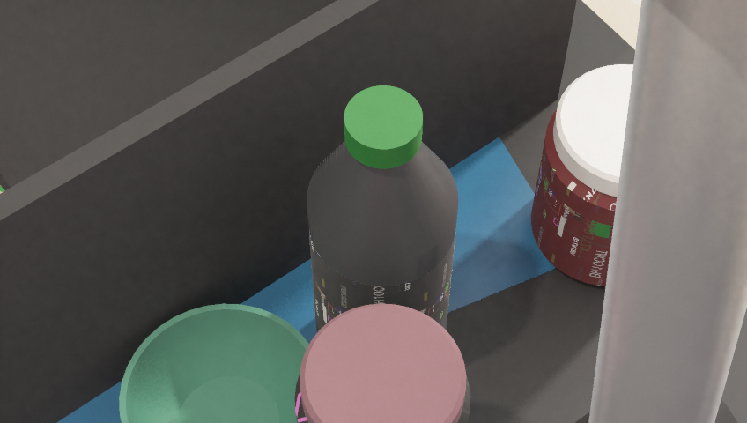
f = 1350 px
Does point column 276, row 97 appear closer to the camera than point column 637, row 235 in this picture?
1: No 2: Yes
1

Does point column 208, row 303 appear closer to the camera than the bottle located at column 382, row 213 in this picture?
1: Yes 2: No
2

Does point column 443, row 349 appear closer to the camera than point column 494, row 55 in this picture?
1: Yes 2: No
1

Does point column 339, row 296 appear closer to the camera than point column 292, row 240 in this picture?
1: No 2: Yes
2

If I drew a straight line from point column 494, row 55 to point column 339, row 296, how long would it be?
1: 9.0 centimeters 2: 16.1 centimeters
2

